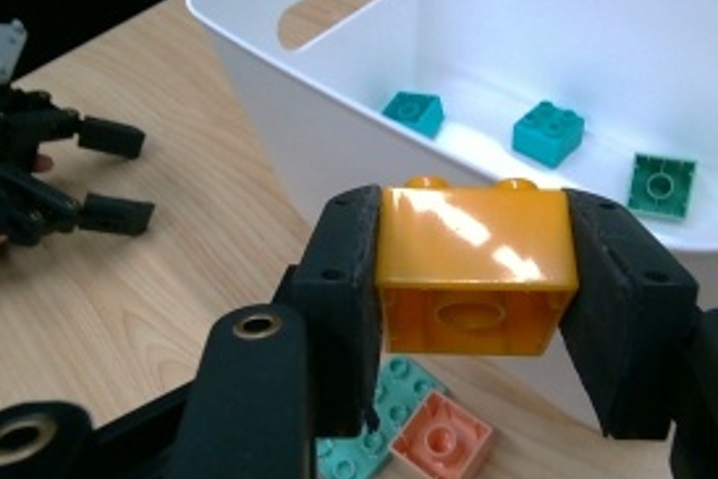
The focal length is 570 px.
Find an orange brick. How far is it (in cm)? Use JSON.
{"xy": [475, 270], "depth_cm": 9.3}
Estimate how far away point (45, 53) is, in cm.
70.9
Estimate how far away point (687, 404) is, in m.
0.073
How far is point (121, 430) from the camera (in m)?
0.063
